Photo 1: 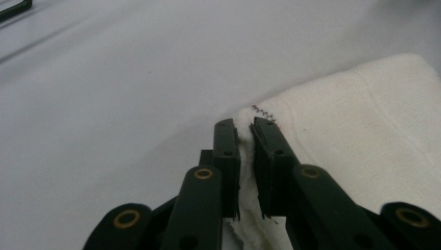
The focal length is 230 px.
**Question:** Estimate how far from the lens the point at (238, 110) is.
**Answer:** approximately 127 mm

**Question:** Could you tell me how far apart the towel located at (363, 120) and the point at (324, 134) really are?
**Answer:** approximately 20 mm

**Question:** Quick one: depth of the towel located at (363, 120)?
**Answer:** approximately 99 mm

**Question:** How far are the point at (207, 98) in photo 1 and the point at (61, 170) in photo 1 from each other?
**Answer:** approximately 80 mm

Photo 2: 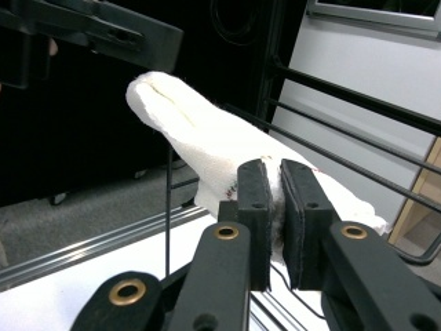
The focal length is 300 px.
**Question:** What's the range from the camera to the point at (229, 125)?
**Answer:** approximately 134 mm

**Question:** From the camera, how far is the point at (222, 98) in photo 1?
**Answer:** approximately 129 mm

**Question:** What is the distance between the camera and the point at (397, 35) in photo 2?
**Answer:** approximately 1113 mm

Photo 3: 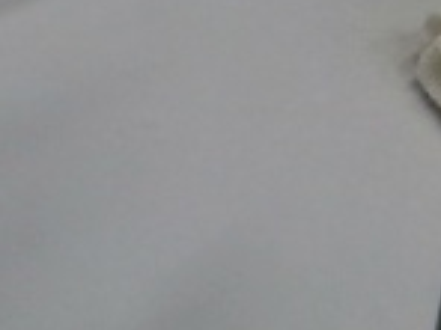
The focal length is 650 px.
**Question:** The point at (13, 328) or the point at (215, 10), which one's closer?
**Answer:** the point at (13, 328)

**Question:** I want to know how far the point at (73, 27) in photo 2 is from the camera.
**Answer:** approximately 140 mm

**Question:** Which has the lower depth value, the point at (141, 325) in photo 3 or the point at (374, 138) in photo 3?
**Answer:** the point at (141, 325) in photo 3

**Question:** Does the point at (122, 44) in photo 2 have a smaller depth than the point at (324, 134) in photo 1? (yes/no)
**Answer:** no

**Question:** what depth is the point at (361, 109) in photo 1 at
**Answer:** approximately 101 mm

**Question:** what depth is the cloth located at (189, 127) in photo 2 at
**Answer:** approximately 133 mm

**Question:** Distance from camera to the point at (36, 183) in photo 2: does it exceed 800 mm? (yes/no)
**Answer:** yes

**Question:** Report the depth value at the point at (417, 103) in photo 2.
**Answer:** approximately 1114 mm

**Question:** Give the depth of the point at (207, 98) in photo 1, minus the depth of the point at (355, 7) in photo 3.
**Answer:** -123 mm

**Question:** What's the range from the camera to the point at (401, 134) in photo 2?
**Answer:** approximately 1202 mm

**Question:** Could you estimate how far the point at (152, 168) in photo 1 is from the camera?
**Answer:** approximately 109 mm

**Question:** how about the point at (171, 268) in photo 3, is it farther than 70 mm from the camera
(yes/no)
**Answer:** yes

